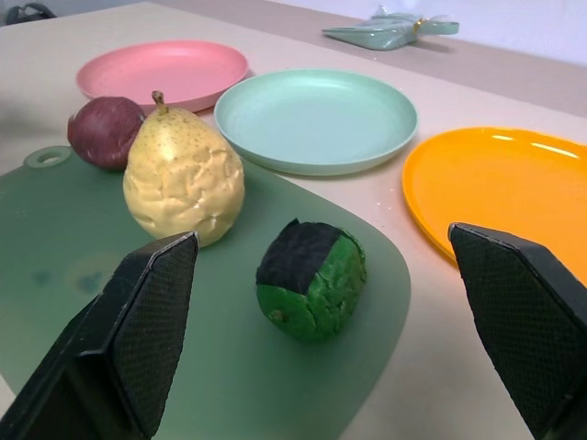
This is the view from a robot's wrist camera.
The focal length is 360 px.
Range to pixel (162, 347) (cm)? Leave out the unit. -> 7.4
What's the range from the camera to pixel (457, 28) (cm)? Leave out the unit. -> 53.9
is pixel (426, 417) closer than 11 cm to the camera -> No.
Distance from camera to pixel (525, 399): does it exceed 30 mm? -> Yes.
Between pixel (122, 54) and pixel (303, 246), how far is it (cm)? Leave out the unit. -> 43.6
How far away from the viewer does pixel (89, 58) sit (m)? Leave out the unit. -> 0.499
